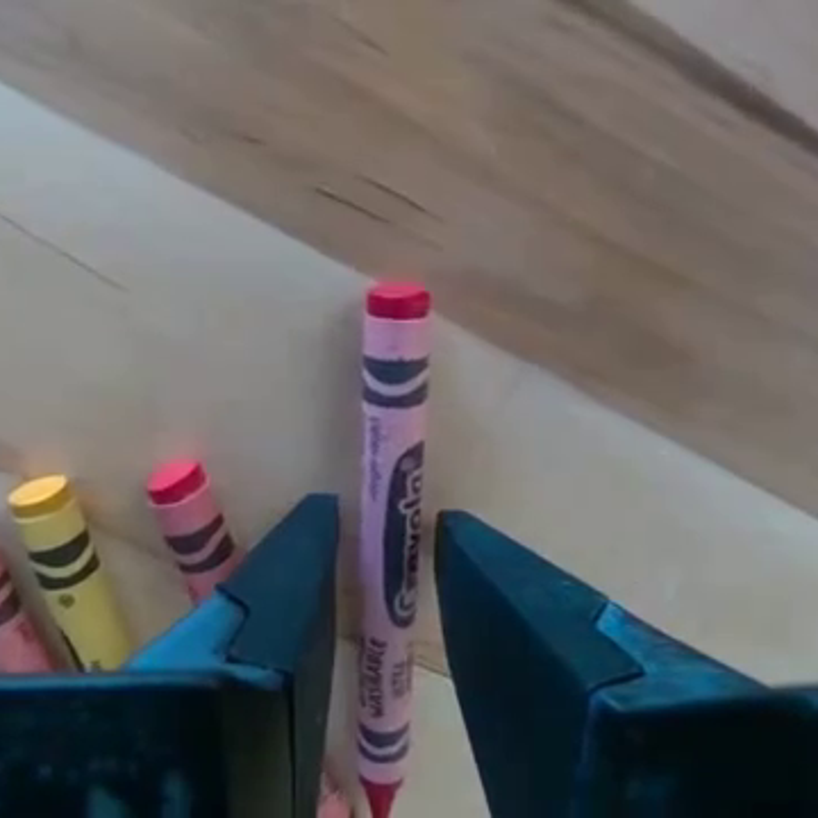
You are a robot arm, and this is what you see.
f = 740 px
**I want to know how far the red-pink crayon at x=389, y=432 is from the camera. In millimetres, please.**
87 mm

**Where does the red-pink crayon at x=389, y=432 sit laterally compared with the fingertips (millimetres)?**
3 mm left

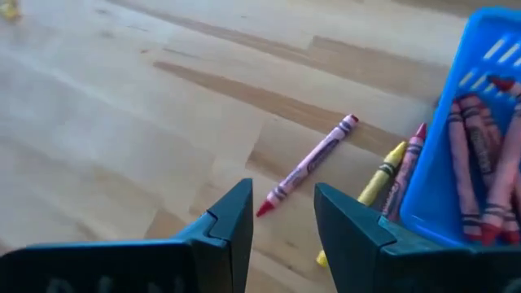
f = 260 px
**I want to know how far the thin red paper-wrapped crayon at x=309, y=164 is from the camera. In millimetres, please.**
177 mm

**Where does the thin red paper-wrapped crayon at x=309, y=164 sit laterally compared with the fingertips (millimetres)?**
19 mm right

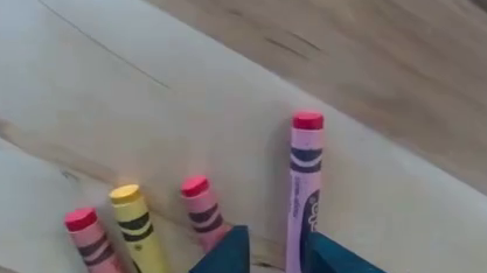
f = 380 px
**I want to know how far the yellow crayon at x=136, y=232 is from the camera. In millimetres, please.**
106 mm

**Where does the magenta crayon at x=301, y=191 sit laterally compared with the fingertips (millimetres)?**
4 mm right

